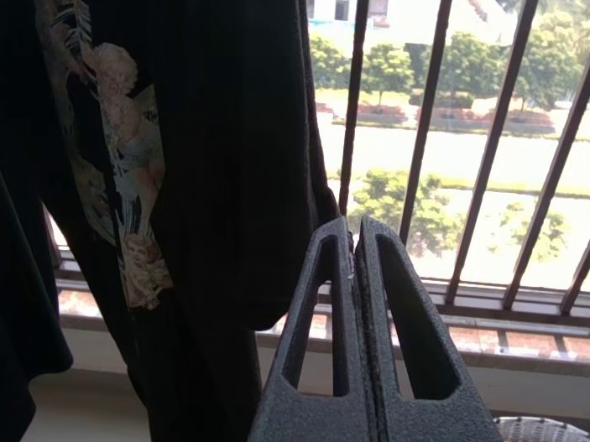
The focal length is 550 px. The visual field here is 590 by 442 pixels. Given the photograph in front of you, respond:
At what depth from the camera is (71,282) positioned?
4.301ft

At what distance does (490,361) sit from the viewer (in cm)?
123.1

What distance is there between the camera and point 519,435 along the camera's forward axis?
98.6 cm

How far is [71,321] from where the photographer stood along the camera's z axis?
50.06 inches

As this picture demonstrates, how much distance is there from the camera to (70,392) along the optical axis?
1.447 metres

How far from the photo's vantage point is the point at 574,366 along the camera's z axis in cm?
121.6
